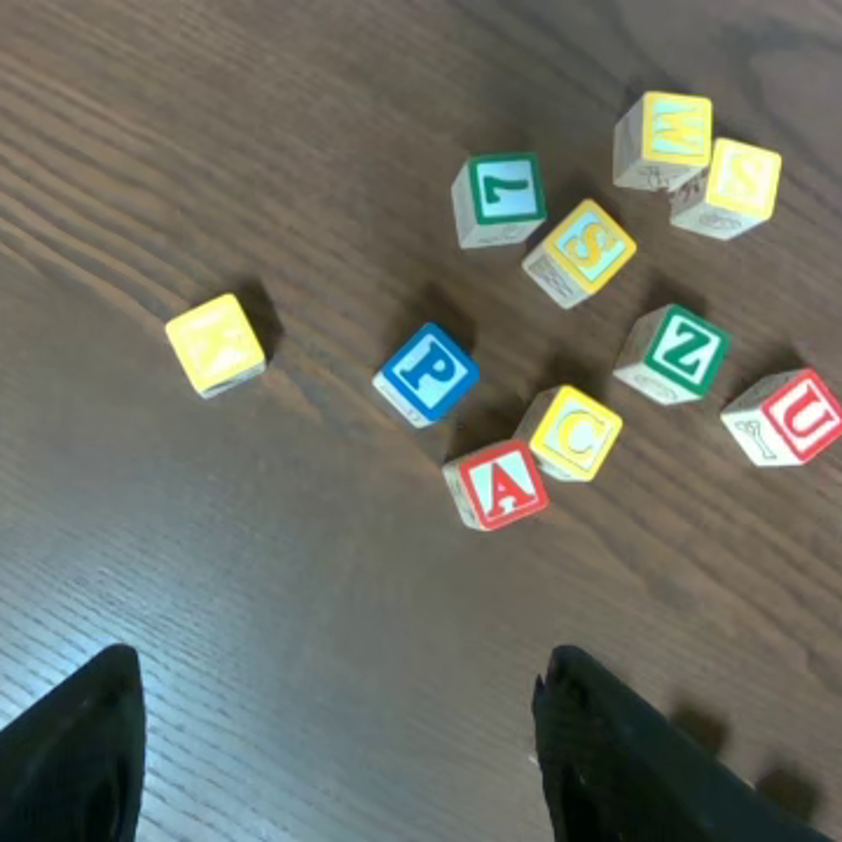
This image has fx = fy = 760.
- i wonder if the yellow block at (214, 337) is wider than 16 millimeters
A. Yes
B. No
- A.
